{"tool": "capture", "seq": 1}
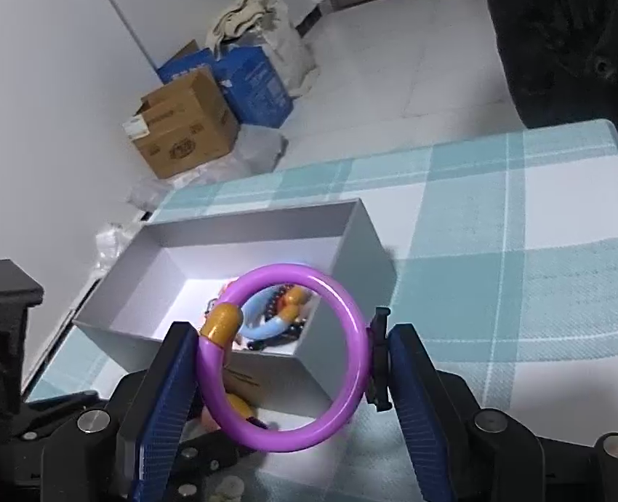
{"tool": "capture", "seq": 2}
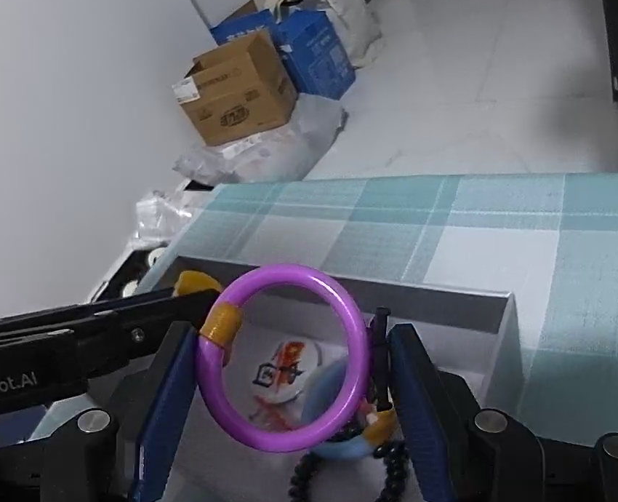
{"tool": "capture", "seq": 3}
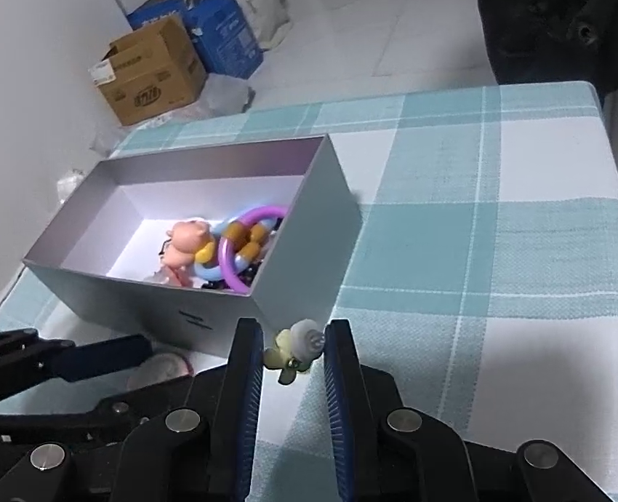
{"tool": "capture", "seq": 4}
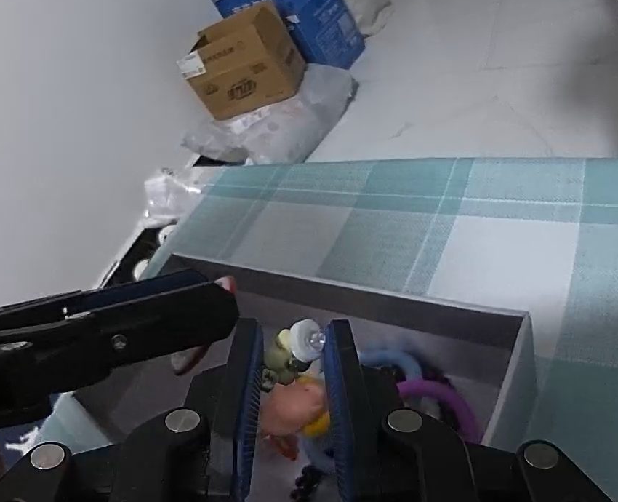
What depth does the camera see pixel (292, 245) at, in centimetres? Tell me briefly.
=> Depth: 28.8 cm.
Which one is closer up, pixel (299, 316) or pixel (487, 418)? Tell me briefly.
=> Going with pixel (487, 418).
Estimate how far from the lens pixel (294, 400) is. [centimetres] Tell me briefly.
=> 17.0 cm, roughly.
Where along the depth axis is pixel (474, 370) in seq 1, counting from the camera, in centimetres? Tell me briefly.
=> Approximately 20.0 cm.
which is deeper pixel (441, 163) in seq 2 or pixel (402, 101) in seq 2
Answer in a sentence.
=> Pixel (402, 101) in seq 2 is further away.
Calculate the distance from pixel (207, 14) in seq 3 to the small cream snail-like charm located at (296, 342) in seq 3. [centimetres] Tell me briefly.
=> Around 138.8 cm.
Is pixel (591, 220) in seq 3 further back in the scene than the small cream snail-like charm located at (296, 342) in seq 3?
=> yes
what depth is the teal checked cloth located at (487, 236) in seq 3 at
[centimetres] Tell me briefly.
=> 21.6 cm, roughly.
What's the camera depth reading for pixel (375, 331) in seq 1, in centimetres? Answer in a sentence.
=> Its depth is about 11.7 cm.
